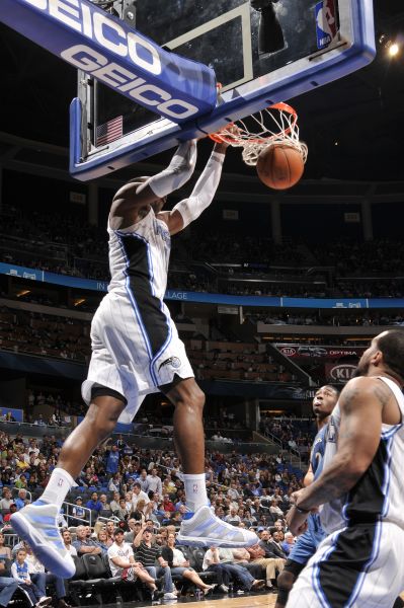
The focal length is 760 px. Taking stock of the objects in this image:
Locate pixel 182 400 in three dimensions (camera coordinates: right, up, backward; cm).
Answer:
(-9, -48, -373)

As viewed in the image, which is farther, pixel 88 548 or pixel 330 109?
pixel 330 109

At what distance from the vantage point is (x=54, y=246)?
27.1 metres

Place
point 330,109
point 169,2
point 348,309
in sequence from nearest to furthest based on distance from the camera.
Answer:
point 169,2 → point 330,109 → point 348,309

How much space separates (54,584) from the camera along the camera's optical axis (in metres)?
9.27

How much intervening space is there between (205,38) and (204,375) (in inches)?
923

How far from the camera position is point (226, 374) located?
2792cm

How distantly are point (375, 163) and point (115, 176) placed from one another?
10704 mm

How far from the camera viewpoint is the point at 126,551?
10047 millimetres

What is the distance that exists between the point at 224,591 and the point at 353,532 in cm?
891

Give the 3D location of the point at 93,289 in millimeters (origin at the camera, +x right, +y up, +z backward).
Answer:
(-3788, 513, -26453)

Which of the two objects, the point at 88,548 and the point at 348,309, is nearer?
the point at 88,548

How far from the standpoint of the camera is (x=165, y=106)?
394cm

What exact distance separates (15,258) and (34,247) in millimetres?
1034

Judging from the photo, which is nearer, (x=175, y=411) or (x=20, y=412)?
(x=175, y=411)

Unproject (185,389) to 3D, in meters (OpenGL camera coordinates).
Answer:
(-0.08, -0.42, -3.73)

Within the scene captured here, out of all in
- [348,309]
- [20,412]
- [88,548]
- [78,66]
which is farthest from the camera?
[348,309]

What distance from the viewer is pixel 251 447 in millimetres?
23578

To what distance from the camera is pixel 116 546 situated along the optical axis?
10008 mm

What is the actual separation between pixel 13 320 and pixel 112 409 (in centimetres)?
2226

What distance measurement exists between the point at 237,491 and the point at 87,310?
12.0 m

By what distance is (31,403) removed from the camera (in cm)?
2517

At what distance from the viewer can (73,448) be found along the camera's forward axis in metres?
3.54
